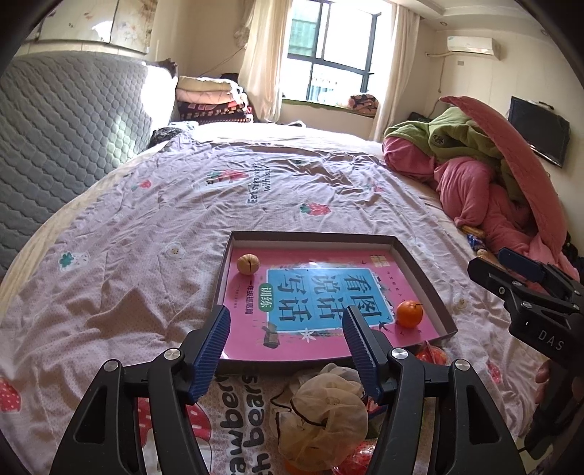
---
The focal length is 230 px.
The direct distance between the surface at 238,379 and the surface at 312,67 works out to 3.71 metres.
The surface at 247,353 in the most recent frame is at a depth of 0.22 metres.
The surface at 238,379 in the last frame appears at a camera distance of 0.20 metres.
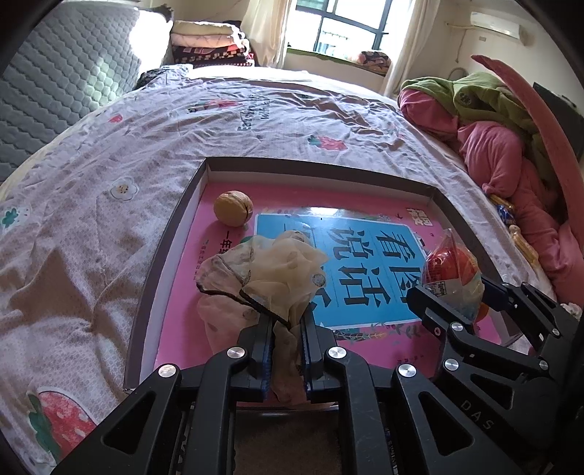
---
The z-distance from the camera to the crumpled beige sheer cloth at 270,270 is 0.10 metres.
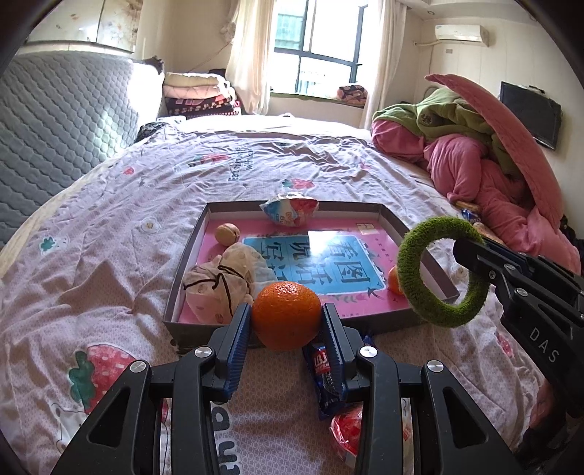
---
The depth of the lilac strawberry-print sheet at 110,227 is 0.28 metres.
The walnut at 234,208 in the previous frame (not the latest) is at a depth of 0.17 metres.
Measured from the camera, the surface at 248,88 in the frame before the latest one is 0.52 metres away.
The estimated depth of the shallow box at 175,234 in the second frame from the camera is 0.15 metres.
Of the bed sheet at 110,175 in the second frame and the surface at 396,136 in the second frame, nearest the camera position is the bed sheet at 110,175 in the second frame.
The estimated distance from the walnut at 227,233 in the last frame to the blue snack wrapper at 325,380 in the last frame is 0.21 metres.
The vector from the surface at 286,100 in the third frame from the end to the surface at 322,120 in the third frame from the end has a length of 0.52 metres.
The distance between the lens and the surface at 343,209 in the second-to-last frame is 0.23 metres.
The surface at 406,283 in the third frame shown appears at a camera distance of 0.13 metres.
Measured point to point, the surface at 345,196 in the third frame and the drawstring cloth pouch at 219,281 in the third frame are 0.36 metres apart.
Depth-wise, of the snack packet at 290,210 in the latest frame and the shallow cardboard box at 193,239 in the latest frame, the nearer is the shallow cardboard box.
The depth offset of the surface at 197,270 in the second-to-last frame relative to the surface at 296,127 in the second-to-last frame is -0.21 metres.
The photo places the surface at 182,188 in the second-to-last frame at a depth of 0.22 metres.
